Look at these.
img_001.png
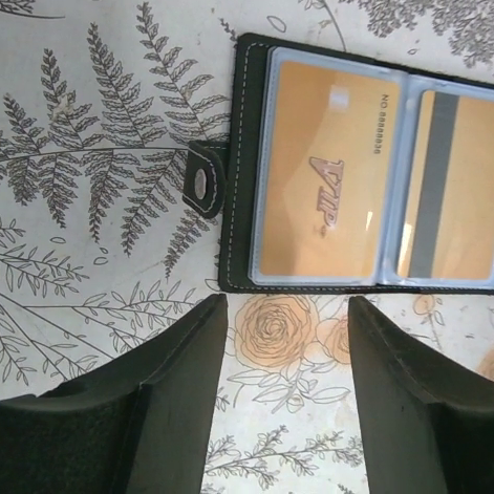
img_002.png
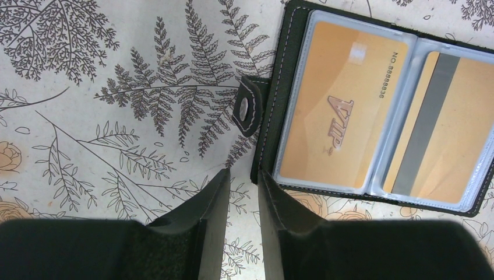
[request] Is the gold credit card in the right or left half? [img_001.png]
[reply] right
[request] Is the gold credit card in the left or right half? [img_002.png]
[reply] right
